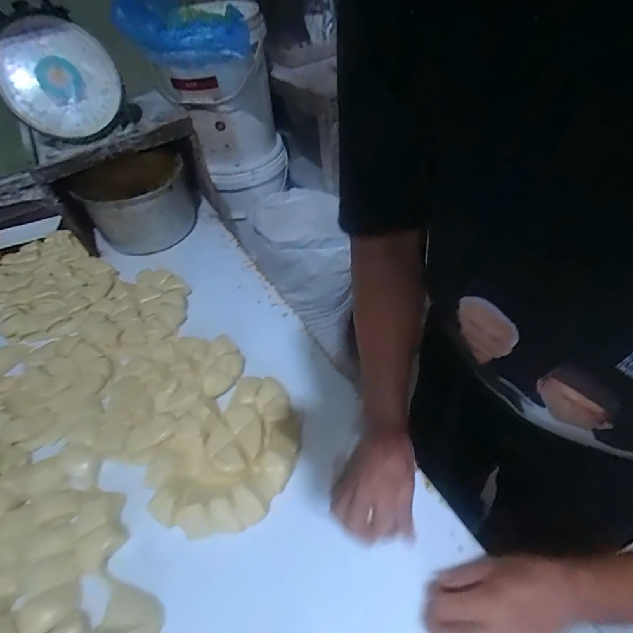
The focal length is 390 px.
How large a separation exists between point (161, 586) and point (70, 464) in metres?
0.218

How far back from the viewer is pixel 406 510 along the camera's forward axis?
17.96 inches

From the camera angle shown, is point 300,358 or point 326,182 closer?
point 300,358

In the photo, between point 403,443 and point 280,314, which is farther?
point 280,314

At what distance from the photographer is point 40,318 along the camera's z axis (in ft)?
2.404

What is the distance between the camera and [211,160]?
110.3 centimetres

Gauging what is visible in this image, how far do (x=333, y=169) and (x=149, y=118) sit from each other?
0.503 m

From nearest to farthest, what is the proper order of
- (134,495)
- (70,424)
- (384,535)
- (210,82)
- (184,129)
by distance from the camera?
1. (384,535)
2. (134,495)
3. (70,424)
4. (184,129)
5. (210,82)

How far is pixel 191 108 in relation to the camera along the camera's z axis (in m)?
1.068

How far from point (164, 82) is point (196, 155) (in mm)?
307

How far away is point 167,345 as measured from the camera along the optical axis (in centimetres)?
67.0

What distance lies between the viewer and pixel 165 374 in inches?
24.26

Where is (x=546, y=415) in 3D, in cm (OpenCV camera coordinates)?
(20.6, 8.8, 34.4)

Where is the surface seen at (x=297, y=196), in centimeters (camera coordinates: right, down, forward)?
(-6.1, -39.3, 126.5)

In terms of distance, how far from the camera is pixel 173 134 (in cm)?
79.3

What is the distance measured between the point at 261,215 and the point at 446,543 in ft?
3.329

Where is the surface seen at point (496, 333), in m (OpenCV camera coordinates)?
(0.149, 0.014, 0.318)

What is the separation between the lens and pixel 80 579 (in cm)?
45.3

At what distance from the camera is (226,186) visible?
117.9 cm

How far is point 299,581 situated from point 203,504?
0.145 metres

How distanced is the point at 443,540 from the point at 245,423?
29.1 centimetres

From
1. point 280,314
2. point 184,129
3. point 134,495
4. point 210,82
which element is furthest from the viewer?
point 210,82

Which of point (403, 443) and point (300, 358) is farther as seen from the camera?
point (300, 358)
